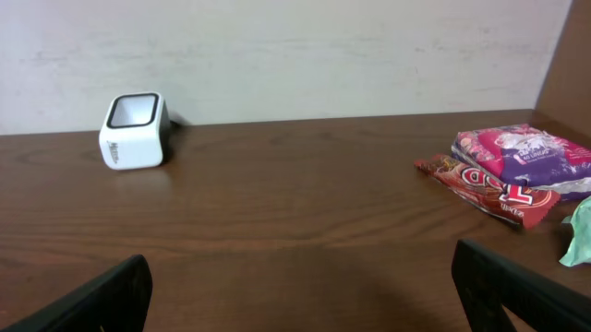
### How long is a straight line from the fingertips to the teal packet near (x=582, y=227) (meters)?
0.336

### What advance is still needed to bring the fingertips level with the brown-red snack packet near (x=515, y=203) (meters)?
0.198

### Relative to my fingertips, how far to the side is the brown-red snack packet near (x=515, y=203) (meters)? Count right as positive.
+0.234

